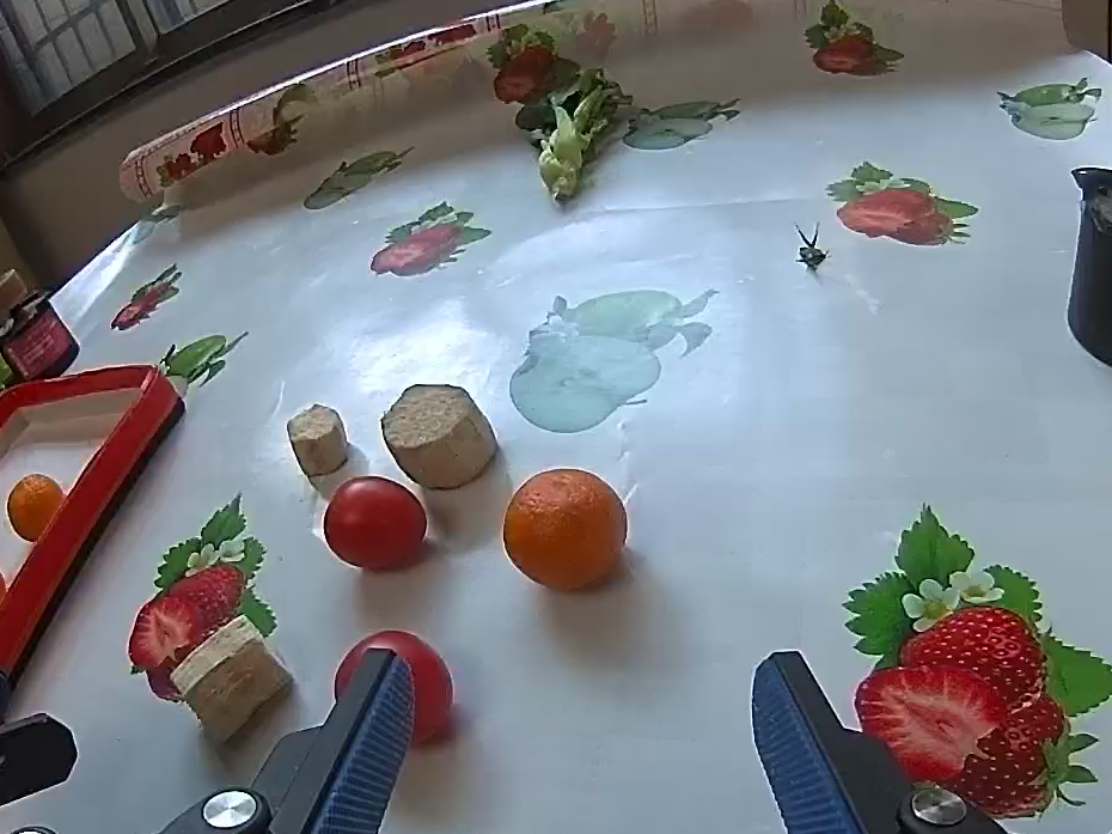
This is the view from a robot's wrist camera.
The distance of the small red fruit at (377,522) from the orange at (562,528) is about 66 millimetres.
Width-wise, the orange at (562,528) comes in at 35 millimetres.
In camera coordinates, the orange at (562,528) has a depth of 207 millimetres.
